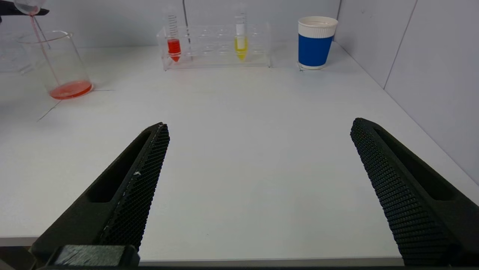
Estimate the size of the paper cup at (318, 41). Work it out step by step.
Physical size ≈ 11.0 cm
Endpoints: (318, 16), (318, 69)
Apparent size = 69 − 16 = 53 px
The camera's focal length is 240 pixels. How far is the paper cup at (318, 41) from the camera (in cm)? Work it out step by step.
Distance = focal length × physical size ÷ apparent size = 240 × 11.0 ÷ 53 = 49.8 cm
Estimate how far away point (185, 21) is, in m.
0.64
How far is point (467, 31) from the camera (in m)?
0.28
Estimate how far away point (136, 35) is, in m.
0.66
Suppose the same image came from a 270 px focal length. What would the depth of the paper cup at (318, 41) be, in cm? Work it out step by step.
Distance = focal length × physical size ÷ apparent size = 270 × 11.0 ÷ 53 = 56.0 cm
